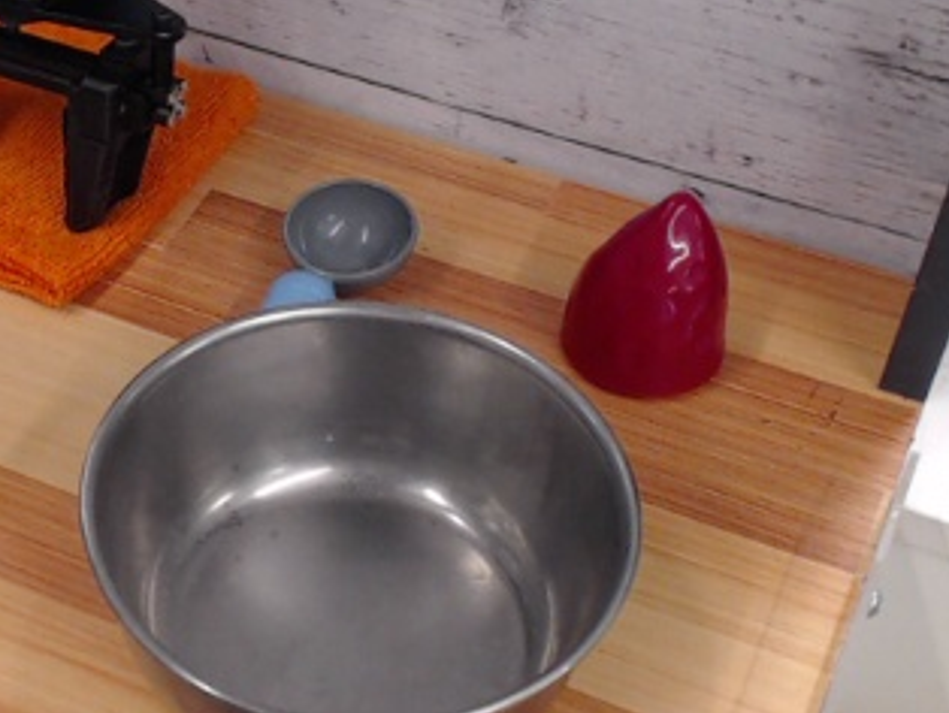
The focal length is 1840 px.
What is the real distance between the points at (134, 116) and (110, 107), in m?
0.011
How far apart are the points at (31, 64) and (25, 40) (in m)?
0.011
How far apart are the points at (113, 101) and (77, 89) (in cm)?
1.3
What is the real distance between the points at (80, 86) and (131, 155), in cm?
3.6
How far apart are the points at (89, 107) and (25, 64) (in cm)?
2.8
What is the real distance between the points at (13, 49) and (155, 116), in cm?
4.7
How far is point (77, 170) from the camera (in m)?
0.503
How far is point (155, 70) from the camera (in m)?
0.483
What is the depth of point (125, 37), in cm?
47.6
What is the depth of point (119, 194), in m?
0.524
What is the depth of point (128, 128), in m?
0.494
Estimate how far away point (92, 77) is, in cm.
48.8
